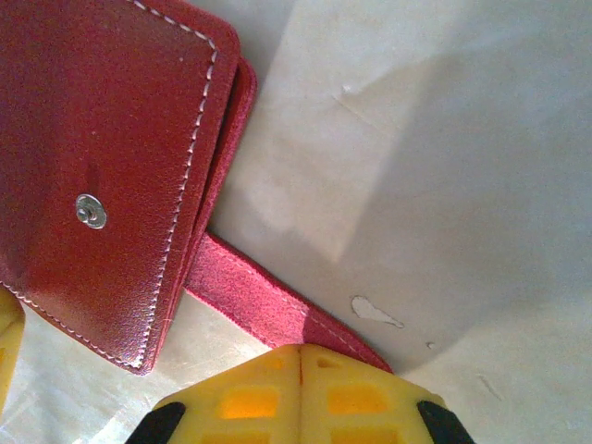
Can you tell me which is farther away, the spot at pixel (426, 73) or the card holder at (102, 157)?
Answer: the card holder at (102, 157)
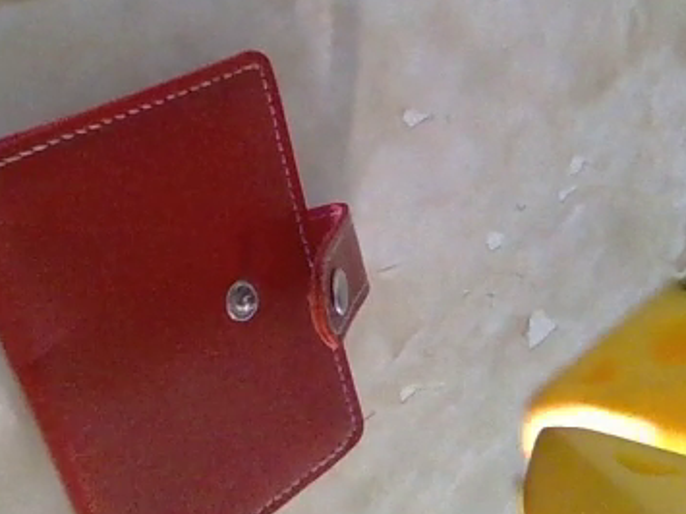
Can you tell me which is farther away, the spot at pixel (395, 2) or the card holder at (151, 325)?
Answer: the spot at pixel (395, 2)
